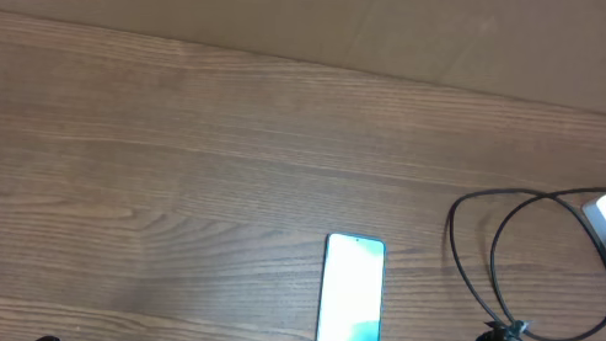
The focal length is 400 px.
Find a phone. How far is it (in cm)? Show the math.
Pixel: (352, 282)
Edge pixels: (321, 298), (381, 304)
Span in the image = √((381 − 321)² + (304 − 298)²) = 60 px
Actual span ≈ 7.5 cm
Depth = focal length × actual span ÷ span in the image = 400 × 7.5 ÷ 60 = 50.0 cm
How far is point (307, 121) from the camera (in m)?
0.554
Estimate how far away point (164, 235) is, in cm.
48.9
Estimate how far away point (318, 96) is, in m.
0.566
